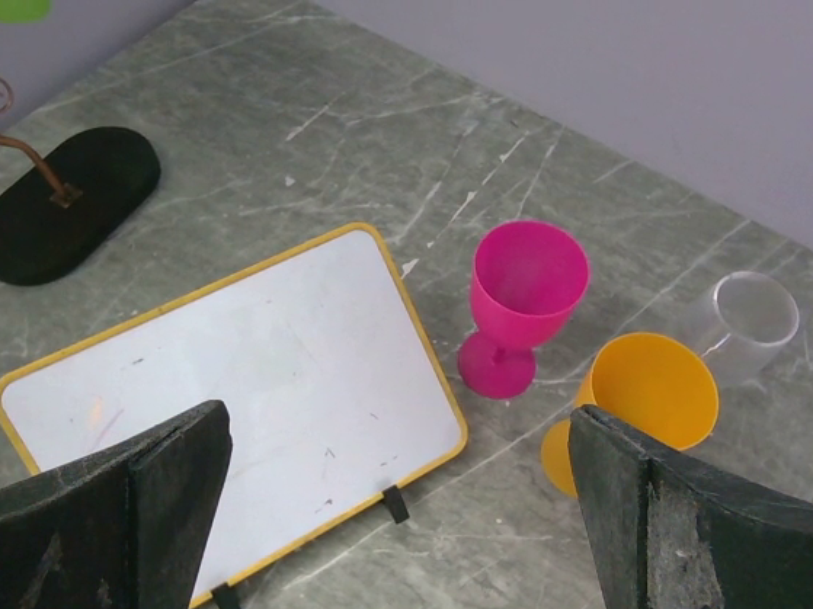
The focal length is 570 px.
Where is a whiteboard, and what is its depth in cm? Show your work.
Position in the image: (311, 345)
Edge pixels: (177, 300), (290, 549)
Span in pixels = sqrt((290 - 177)^2 + (549 - 300)^2) = 273 px
True span ≈ 20.9 cm
Distance = focal length * true span / span in pixels = 570 * 20.9 / 273 = 43.6 cm
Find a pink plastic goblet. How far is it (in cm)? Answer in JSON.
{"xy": [531, 275], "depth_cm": 45.9}
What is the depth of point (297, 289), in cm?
44.0
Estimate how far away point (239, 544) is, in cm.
43.4
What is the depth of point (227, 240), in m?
0.609
